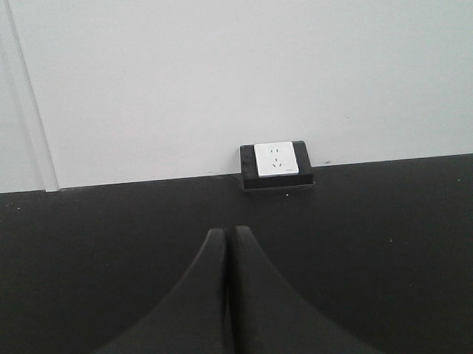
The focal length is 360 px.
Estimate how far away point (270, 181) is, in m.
0.76
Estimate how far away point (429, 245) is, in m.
0.54
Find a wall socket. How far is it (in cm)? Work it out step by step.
Position in the image: (276, 160)
Opposite edges: (257, 160), (295, 157)
Size in the image = sqrt((295 - 257)**2 + (160 - 157)**2) = 38 px
Real size ~ 8.5 cm
Depth = focal length * real size / size in the image = 360 * 8.5 / 38 = 80.5 cm
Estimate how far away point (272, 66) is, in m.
0.76
